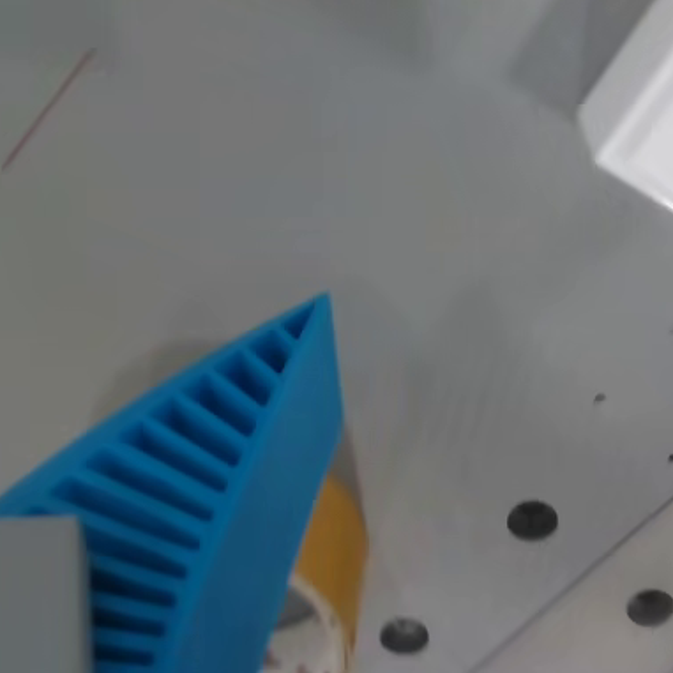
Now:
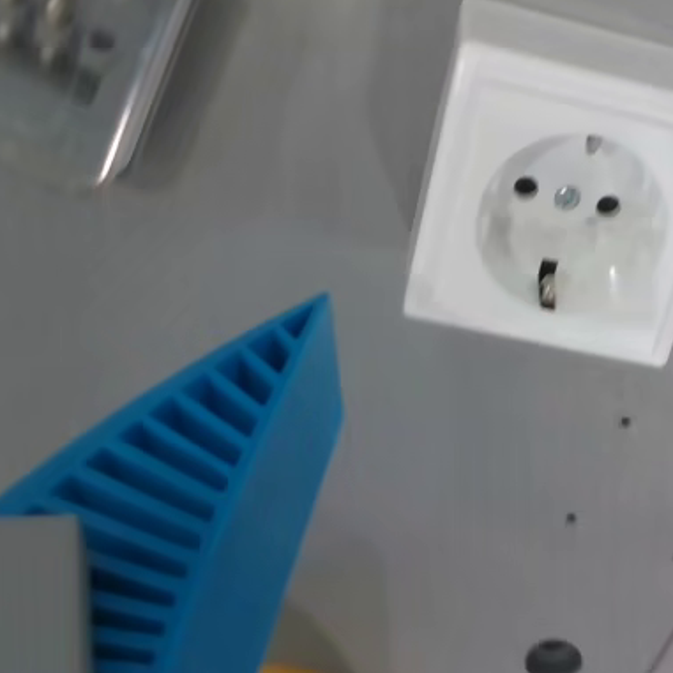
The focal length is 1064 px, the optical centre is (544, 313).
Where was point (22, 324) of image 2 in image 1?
[211, 69]
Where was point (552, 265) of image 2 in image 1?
out of view
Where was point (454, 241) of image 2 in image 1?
[670, 113]
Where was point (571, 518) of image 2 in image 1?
[599, 398]
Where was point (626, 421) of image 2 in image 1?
out of view
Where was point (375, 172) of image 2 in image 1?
[573, 43]
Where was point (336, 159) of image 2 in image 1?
[546, 20]
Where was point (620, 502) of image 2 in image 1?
[647, 396]
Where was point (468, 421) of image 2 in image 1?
[554, 286]
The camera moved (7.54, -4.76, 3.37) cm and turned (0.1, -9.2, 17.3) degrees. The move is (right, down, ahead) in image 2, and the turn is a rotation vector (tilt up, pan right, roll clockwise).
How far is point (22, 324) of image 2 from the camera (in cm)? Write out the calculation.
In image 1: (211, 69)
Lens distortion: small
With the camera's turn undone = (211, 69) rotated by (-0.1, 9.2, -17.3) degrees = (335, 161)
Shift in x = 335 - 22 = 313 px
Pixels from centre = 335 - 544 = -209 px
Depth = (focal length * move right - pixels from centre * move ahead) / shift = (1064 * 7.54 - (-209) * 3.37) / 313 = (8022.56 - (-704.33)) / 313 = 8726.89 / 313 = 27.9 cm
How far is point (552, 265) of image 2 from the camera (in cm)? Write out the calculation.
In image 1: out of view, so can't triangulate
Estimated depth ≈ 24.0 cm
